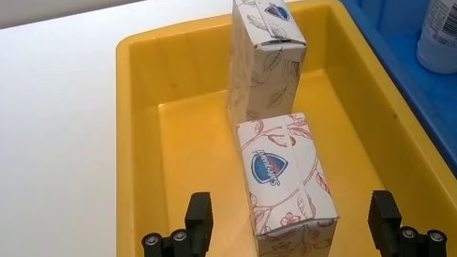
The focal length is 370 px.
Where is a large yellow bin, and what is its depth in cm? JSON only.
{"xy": [176, 147], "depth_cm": 29.7}
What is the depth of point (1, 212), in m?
0.27
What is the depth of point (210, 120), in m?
0.31
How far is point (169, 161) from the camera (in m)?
0.29
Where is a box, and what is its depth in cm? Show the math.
Pixel: (292, 209)
Opposite edges: (250, 205), (328, 191)
Size in pixels = sqrt((328 - 250)^2 + (205 - 191)^2) = 79 px
True size ≈ 3.3 cm
Depth = focal length * true size / size in pixels = 370 * 3.3 / 79 = 15.5 cm
